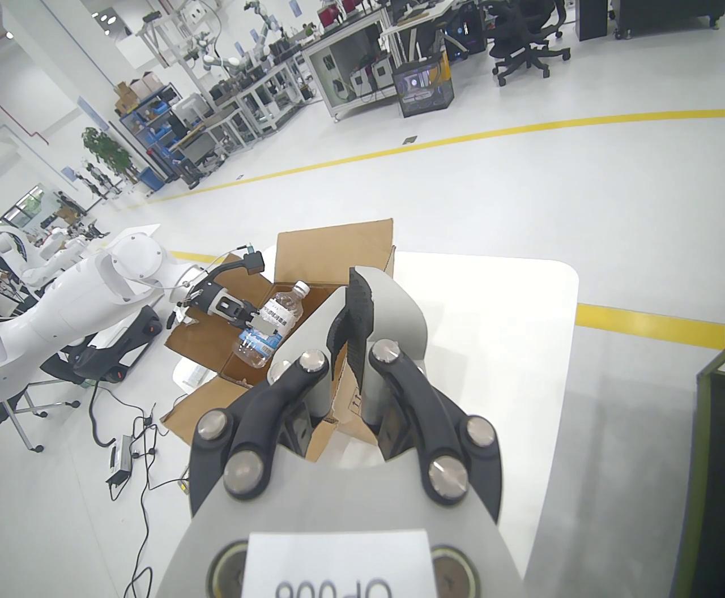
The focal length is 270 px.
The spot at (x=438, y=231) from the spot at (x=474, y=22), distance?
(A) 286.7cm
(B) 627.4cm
A

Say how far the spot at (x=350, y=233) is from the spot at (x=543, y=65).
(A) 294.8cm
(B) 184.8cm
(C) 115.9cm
A

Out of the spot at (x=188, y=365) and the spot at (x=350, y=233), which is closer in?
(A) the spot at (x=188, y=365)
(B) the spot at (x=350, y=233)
B

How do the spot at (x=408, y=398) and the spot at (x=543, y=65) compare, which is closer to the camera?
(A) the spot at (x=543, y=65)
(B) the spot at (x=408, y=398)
B

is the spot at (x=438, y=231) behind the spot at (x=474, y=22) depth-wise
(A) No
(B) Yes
A

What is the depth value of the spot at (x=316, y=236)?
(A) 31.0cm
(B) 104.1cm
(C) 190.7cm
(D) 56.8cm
D

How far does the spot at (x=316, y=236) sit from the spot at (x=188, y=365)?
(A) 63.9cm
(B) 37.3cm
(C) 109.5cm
A

